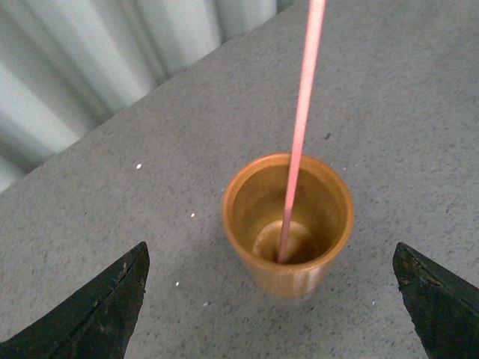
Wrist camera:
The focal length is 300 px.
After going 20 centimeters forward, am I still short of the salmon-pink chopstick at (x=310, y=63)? No
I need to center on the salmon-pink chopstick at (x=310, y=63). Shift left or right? The salmon-pink chopstick at (x=310, y=63)? right.
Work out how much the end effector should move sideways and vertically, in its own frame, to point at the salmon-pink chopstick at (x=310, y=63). It's 3.1 centimeters right and 4.4 centimeters up.
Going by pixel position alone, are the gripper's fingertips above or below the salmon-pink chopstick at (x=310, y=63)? In the picture, the gripper's fingertips are below the salmon-pink chopstick at (x=310, y=63).
